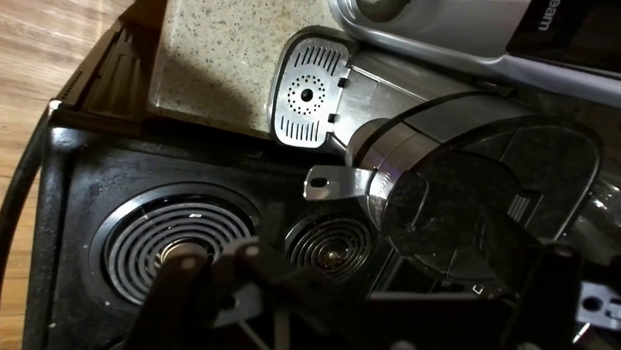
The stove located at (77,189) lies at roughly 40.5cm from the camera.
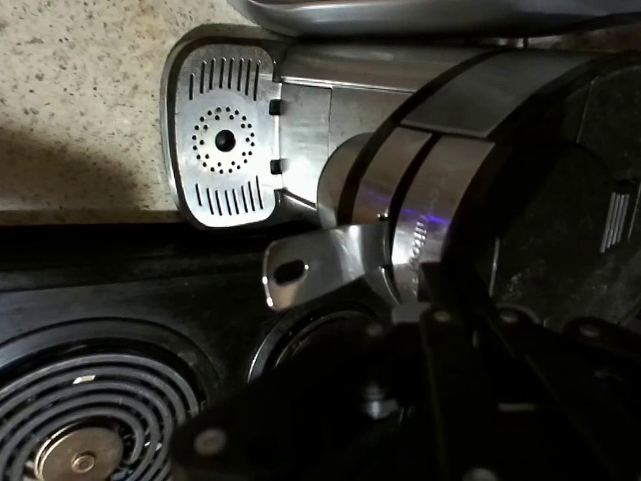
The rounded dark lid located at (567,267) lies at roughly 22.5cm from the camera.
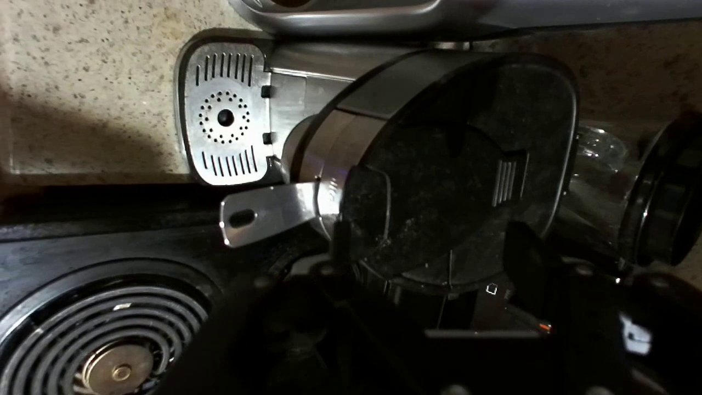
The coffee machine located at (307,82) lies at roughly 40.6cm from the camera.
